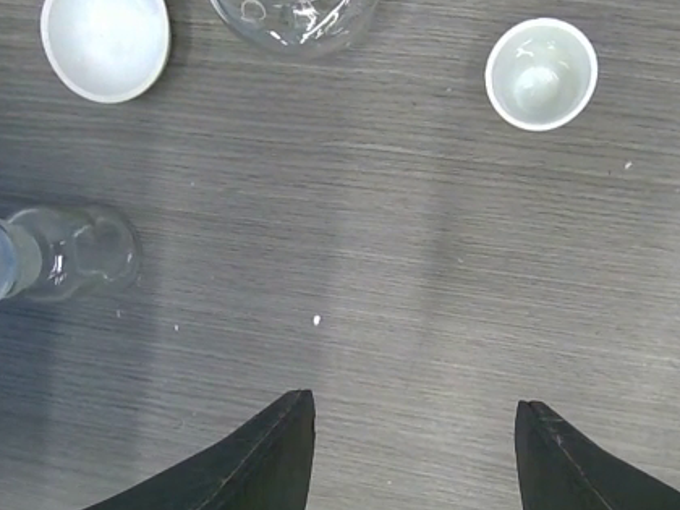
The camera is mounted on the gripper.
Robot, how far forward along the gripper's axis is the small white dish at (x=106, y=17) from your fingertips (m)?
0.231 m

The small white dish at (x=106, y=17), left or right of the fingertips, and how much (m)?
0.152 m to the left

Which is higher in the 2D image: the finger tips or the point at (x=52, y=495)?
the finger tips

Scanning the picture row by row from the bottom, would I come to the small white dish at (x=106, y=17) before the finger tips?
no

